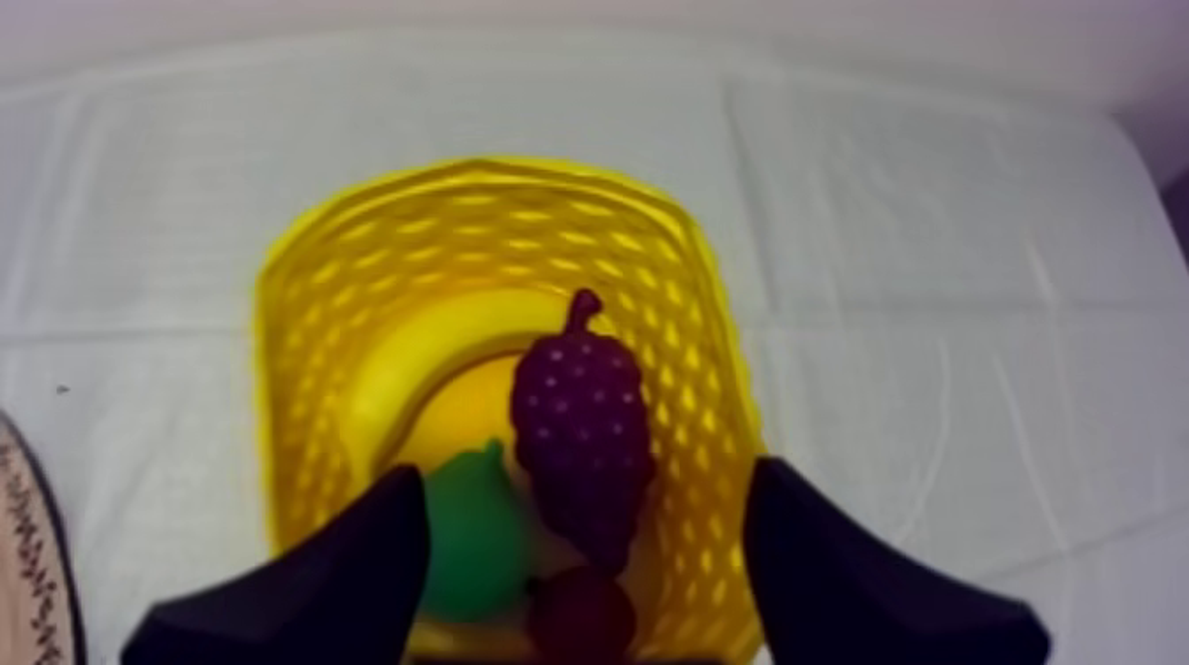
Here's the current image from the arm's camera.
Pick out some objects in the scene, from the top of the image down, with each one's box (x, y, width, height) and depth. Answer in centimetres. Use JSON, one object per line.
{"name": "yellow plastic basket", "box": [257, 157, 506, 506], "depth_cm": 26.7}
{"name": "red toy fruit", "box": [511, 288, 145, 287], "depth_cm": 29.0}
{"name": "yellow toy banana", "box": [338, 288, 230, 202], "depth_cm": 29.9}
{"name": "red toy fruit", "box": [525, 566, 110, 99], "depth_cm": 27.2}

